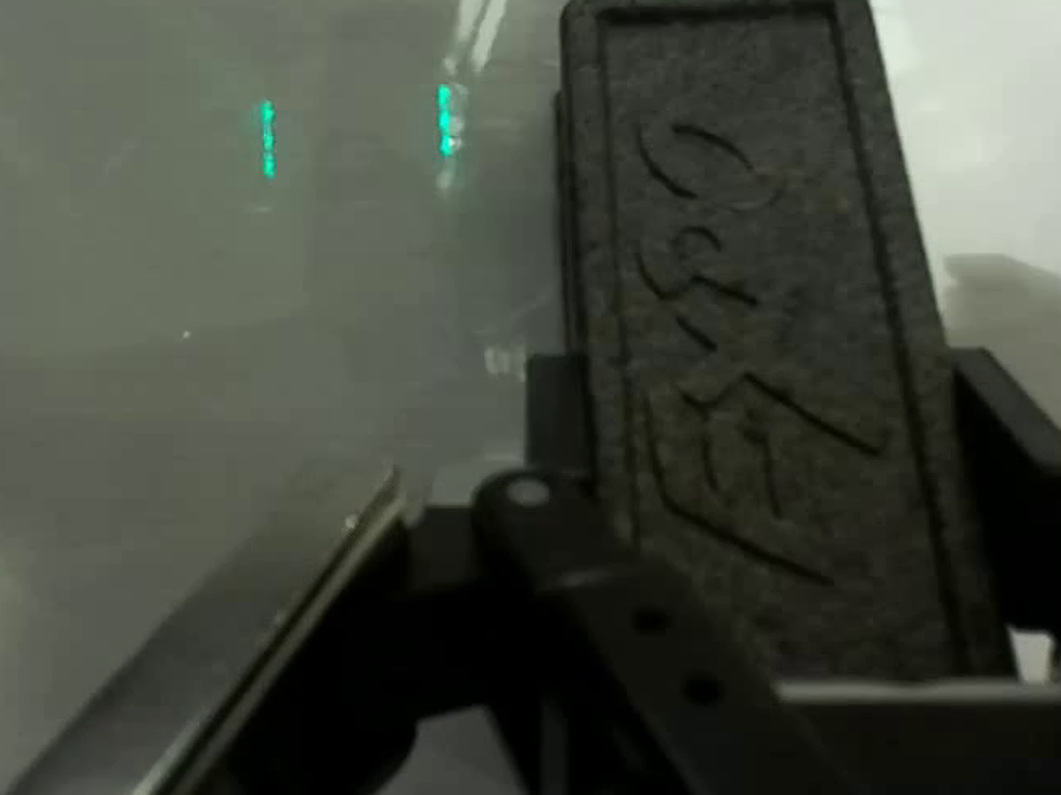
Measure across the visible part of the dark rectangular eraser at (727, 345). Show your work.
Actual span ≈ 5.0 cm
Opposite edges: (587, 374), (936, 303)
Apparent span = √((936 − 587)² + (374 − 303)²) = 356 px
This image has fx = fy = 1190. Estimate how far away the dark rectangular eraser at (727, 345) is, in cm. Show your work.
Depth = focal length × actual span ÷ apparent span = 1190 × 5.0 ÷ 356 = 16.7 cm
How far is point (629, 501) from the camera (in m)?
0.15
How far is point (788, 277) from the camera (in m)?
0.17
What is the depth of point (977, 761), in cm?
8.9
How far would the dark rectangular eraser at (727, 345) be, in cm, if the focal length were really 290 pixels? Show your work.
Depth = focal length × actual span ÷ apparent span = 290 × 5.0 ÷ 356 = 4.1 cm
